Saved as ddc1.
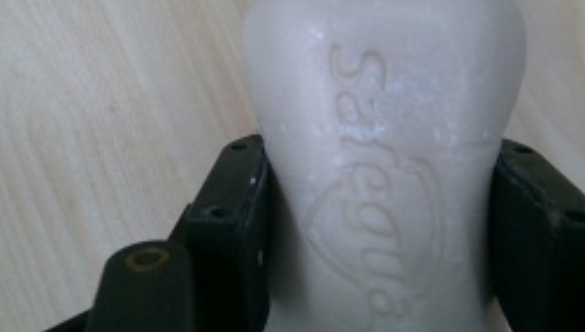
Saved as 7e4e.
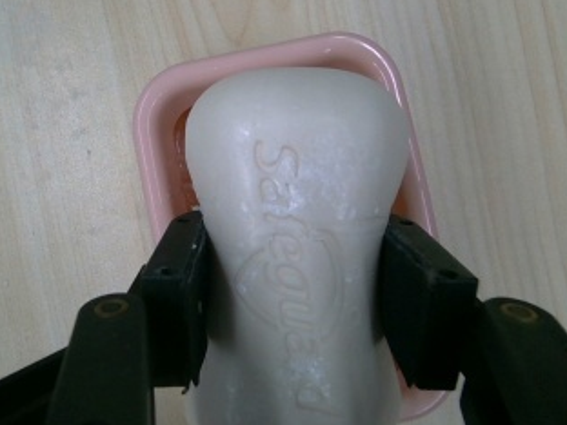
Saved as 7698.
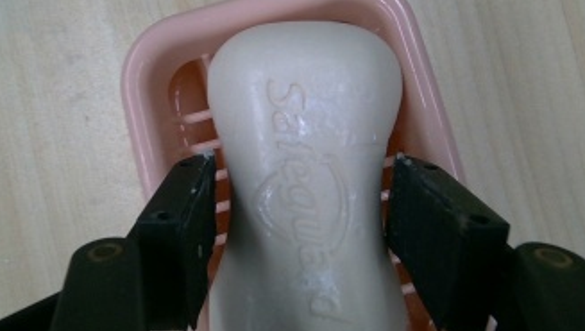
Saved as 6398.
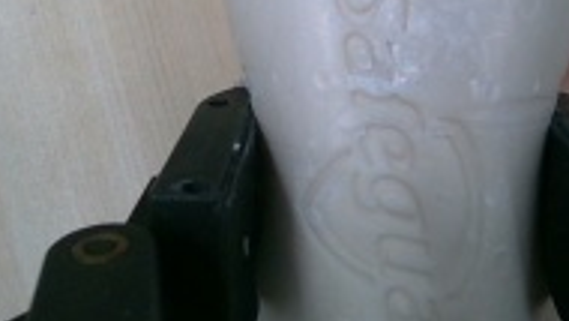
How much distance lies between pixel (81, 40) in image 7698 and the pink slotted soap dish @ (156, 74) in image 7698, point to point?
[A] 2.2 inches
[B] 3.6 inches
[A]

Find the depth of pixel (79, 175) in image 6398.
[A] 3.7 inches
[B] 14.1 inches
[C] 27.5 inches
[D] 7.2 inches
[D]

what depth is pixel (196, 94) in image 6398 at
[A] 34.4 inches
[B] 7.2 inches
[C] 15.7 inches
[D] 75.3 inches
[B]

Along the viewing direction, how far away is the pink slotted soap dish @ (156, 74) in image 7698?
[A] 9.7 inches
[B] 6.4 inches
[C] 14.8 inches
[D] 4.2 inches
[D]

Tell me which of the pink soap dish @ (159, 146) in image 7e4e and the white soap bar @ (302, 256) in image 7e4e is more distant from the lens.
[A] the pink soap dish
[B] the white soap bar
[A]

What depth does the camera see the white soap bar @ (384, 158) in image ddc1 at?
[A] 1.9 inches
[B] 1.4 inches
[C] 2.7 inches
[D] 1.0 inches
[C]

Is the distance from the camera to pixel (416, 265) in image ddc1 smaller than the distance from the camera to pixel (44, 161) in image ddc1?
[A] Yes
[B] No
[A]

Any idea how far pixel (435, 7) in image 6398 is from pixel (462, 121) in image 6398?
0.5 inches

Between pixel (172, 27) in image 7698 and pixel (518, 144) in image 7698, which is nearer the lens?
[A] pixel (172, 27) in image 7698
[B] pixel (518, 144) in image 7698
[A]

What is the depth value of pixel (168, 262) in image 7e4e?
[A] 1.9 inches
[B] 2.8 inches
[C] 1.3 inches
[B]

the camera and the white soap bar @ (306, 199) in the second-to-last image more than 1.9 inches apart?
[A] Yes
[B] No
[A]

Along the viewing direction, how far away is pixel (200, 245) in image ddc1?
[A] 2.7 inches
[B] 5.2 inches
[A]

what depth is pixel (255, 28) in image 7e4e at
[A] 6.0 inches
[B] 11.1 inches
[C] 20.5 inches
[A]

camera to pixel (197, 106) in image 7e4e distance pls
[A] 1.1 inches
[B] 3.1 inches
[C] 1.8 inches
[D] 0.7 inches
[B]

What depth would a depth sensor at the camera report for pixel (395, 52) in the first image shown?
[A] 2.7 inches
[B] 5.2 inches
[A]

